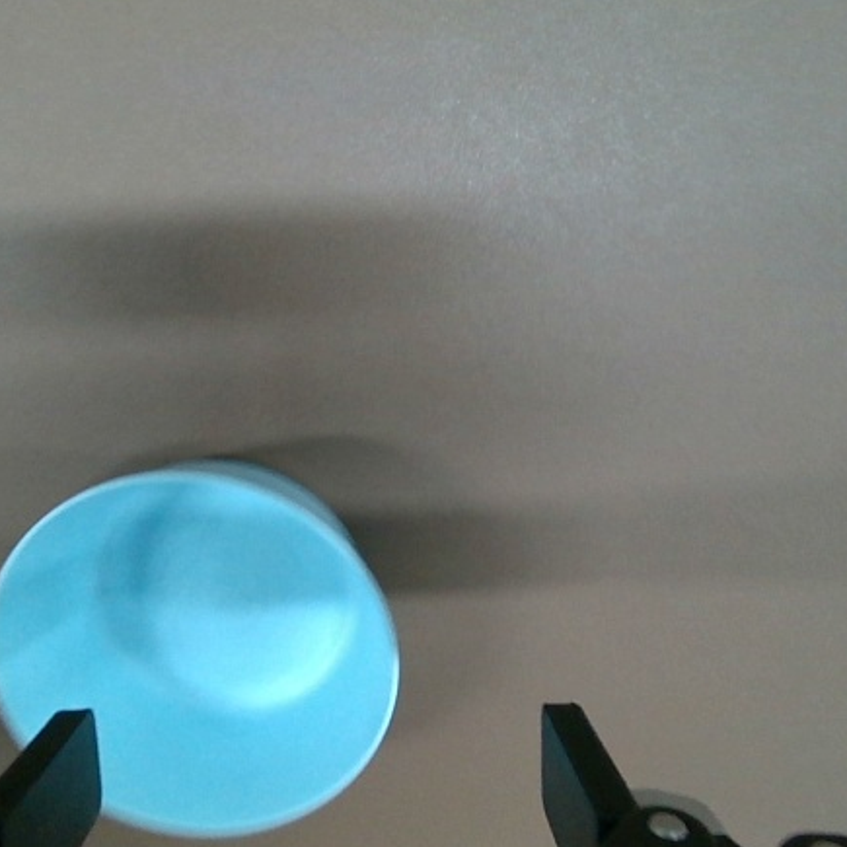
Q1. In image terms, is the blue bowl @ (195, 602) left of the end effector? Answer yes or no.
A1. Yes

Q2. What's the along-axis gap between the gripper tips and the blue bowl? Use a full sentence.
A2. The gripper's remaining advance to be level with the blue bowl is 9.9 cm.

